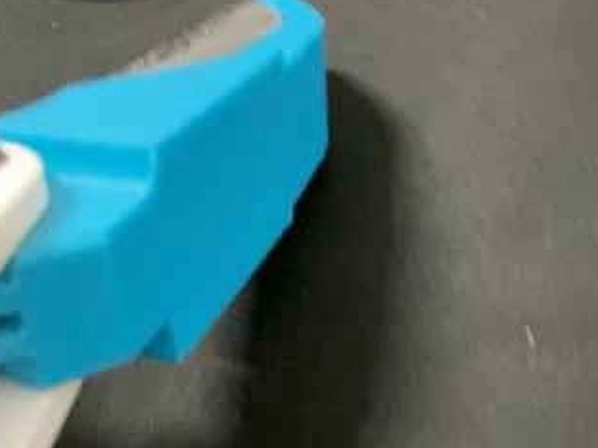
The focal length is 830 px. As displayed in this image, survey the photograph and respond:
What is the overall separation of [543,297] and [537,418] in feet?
0.077

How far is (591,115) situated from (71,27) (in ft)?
0.497

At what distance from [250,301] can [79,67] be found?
0.335 feet

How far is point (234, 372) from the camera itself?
15.6cm

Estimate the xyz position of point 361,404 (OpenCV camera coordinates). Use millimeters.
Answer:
(11, 31, 144)

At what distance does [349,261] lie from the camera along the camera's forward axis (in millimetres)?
165

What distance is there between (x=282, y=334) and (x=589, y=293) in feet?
0.186

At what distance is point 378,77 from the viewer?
199 mm

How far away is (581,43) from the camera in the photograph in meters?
0.188

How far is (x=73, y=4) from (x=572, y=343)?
18.3cm

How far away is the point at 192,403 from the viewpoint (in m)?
0.154

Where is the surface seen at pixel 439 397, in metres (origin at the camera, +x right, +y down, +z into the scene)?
(0.024, 0.029, 0.141)

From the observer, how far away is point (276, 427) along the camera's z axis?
0.146m

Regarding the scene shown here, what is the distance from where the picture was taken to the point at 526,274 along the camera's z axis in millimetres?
151

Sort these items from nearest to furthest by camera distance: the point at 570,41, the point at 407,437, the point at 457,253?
the point at 407,437, the point at 457,253, the point at 570,41

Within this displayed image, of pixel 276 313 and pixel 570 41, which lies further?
pixel 570 41

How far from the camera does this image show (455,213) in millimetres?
165

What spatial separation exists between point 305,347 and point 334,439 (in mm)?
20

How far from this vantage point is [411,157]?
0.587 feet

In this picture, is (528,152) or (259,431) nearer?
(259,431)

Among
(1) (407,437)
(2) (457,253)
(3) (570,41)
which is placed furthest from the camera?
(3) (570,41)

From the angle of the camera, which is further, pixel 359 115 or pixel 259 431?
pixel 359 115

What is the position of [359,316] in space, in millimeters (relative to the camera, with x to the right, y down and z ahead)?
(11, 17, 156)
